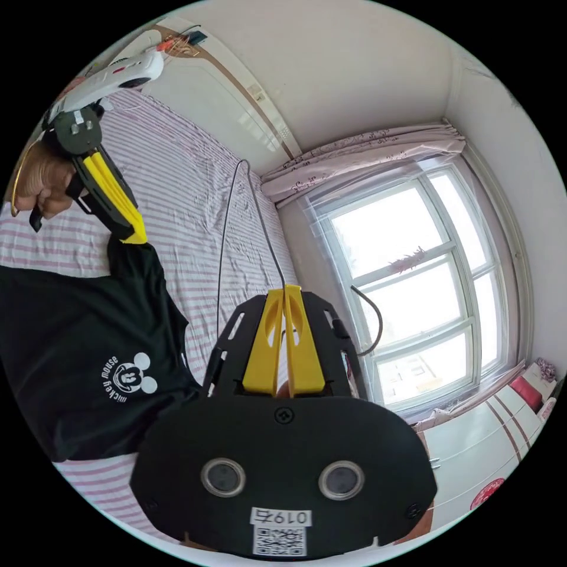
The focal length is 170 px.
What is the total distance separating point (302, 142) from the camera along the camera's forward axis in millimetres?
1408

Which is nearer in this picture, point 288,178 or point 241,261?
point 241,261

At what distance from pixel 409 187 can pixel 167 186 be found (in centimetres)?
266.0

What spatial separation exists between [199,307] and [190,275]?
0.475 ft

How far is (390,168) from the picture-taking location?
4.703 ft

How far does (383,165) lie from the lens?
1.422 metres

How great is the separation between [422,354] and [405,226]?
1758 mm

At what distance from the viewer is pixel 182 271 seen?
2.022 feet

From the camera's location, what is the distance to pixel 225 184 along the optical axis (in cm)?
106.0

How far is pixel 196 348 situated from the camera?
22.17 inches

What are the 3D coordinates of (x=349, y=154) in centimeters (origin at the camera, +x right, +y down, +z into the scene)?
(68.9, -142.6, 137.3)

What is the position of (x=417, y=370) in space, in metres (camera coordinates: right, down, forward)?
(1.919, 1.201, 1.759)

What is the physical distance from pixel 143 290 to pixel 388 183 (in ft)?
7.992

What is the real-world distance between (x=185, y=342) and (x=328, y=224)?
6.418 ft

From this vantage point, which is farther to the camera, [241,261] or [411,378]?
[411,378]

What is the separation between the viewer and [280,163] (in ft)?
5.238

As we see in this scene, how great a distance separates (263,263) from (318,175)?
3.874ft

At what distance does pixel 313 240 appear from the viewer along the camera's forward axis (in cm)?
180.6

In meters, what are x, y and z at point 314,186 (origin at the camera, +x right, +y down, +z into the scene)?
(0.336, -1.157, 1.707)

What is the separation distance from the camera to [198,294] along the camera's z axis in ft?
2.179

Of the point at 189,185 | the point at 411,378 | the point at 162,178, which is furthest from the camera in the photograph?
the point at 411,378

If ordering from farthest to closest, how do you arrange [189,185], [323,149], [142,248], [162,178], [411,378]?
[411,378] → [323,149] → [189,185] → [162,178] → [142,248]

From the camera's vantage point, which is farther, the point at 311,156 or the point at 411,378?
the point at 411,378
